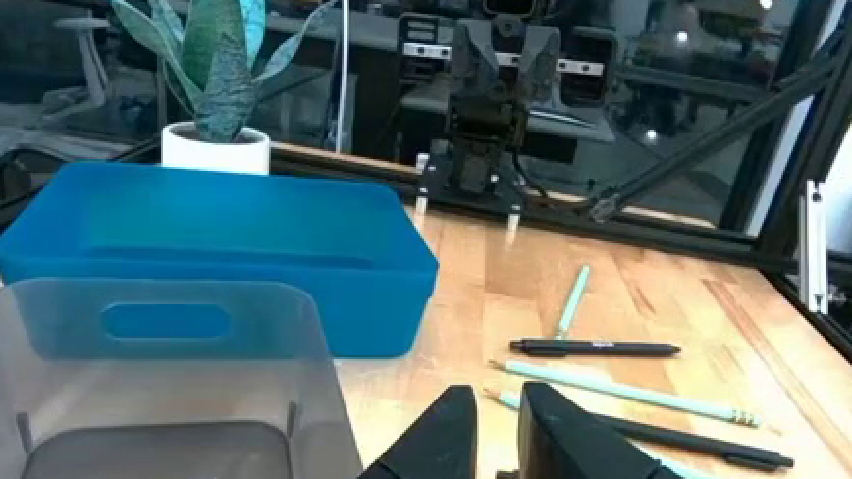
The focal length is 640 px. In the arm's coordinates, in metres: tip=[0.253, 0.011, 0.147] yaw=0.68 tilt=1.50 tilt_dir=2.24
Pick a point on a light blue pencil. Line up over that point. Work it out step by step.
Light blue pencil: at (721, 413)
Spot straight below the gripper: below the picture
Gap right in the picture ≈ 0.211 m
Gap up in the picture ≈ 0.275 m
Picture right, in the arm's axes = (cos(yaw), sin(yaw)) = (cos(0.68), sin(0.68)) = (0.778, 0.629)
Picture up, in the arm's axes = (-sin(yaw), cos(yaw)) = (-0.629, 0.778)
Move = gap right × picture right + gap up × picture up = 0.211 × (0.778, 0.629) + 0.275 × (-0.629, 0.778) = (-0.009, 0.347) m
Goal = tip + move = (0.253, 0.011) + (-0.009, 0.347) = (0.244, 0.358) m
Distance to move = √((-0.009)² + 0.347²) = 0.347 m
Lined up before moving (within 0.02 m)? 0.347 ≥ 0.02, so no
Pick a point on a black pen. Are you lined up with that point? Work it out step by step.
Black pen: at (538, 346)
Spot straight below the gripper: below the picture
Gap right in the picture ≈ 0.088 m
Gap up in the picture ≈ 0.327 m
Picture right, in the arm's axes = (cos(yaw), sin(yaw)) = (cos(0.68), sin(0.68)) = (0.778, 0.629)
Picture up, in the arm's axes = (-sin(yaw), cos(yaw)) = (-0.629, 0.778)
Move = gap right × picture right + gap up × picture up = 0.088 × (0.778, 0.629) + 0.327 × (-0.629, 0.778) = (-0.137, 0.310) m
Goal = tip + move = (0.253, 0.011) + (-0.137, 0.310) = (0.116, 0.321) m
Distance to move = √((-0.137)² + 0.310²) = 0.339 m
Lined up (within 0.02 m)? 0.339 ≥ 0.02, so no
